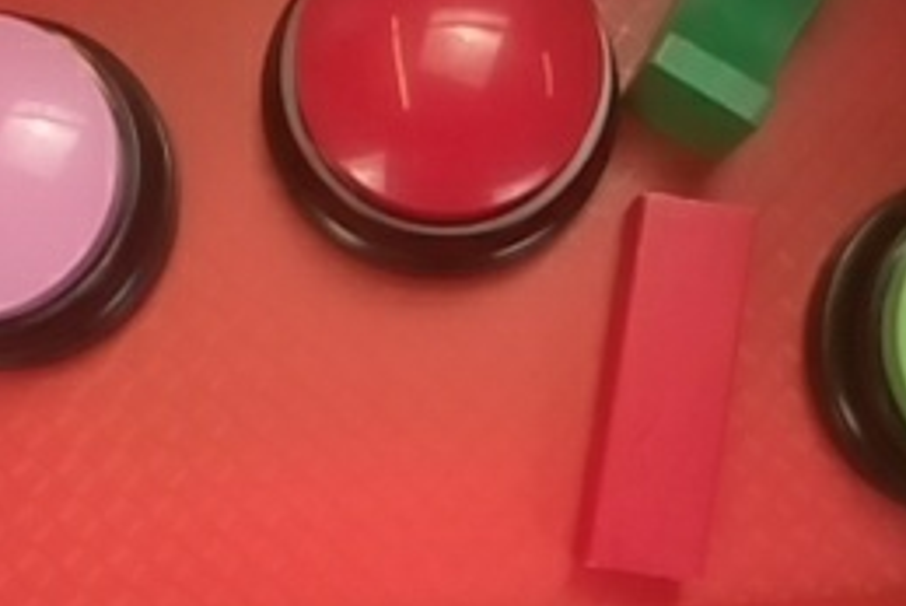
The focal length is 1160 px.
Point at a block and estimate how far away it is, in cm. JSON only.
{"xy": [669, 390], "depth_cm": 28.0}
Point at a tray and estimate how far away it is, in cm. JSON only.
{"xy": [201, 551], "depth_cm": 29.0}
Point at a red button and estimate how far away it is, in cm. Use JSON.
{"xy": [442, 75], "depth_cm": 25.8}
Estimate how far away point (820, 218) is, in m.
0.295
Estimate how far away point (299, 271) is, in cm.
29.4
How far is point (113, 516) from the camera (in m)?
0.290
